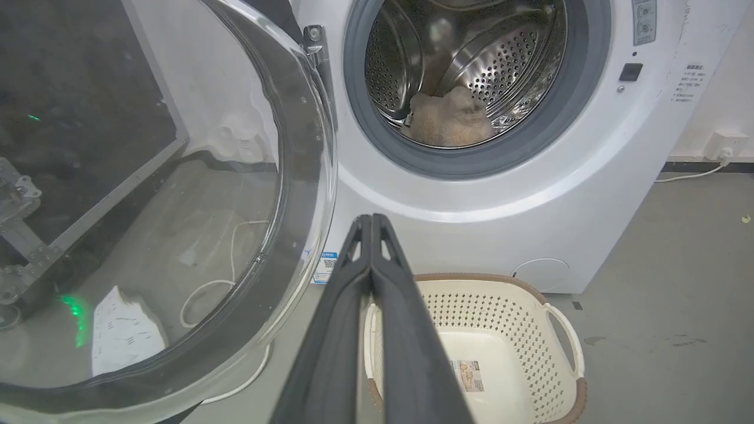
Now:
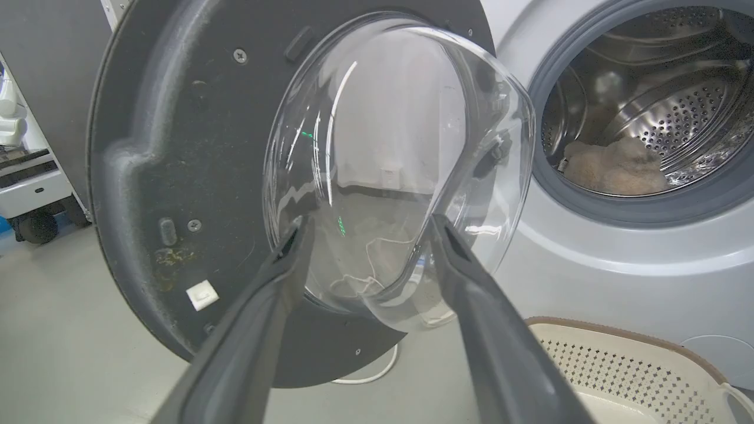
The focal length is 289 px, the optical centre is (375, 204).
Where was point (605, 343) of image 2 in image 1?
[458, 287]
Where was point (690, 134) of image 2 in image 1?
[513, 78]
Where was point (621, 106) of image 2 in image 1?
[454, 54]
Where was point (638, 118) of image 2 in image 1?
[471, 65]
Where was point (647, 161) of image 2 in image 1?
[474, 110]
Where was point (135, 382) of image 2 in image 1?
out of view
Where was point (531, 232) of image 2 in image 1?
[373, 194]
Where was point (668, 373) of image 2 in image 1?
[506, 301]
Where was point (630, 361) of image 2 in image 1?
[476, 297]
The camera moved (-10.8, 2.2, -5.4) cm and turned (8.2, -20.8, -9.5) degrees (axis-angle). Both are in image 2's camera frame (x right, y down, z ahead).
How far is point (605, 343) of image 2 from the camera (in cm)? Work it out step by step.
Same point in image 1: (458, 287)
Lens distortion: too large to triangulate
Estimated depth ≈ 48.1 cm
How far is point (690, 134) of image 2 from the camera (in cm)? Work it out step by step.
Same point in image 1: (513, 78)
Lens distortion: too large to triangulate
Estimated depth ≈ 59.7 cm
